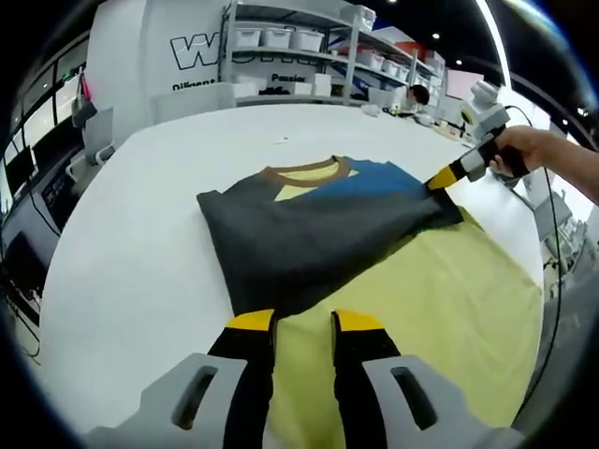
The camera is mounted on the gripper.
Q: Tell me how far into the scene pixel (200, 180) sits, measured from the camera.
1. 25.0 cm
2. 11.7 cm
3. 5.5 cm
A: 1
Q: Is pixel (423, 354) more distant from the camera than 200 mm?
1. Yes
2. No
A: 2
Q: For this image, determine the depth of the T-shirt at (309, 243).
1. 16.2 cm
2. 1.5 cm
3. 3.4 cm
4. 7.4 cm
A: 1
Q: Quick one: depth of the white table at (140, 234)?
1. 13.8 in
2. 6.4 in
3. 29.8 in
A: 2
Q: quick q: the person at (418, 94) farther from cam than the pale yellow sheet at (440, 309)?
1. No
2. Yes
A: 2
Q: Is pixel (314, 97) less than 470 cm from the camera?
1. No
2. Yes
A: 2
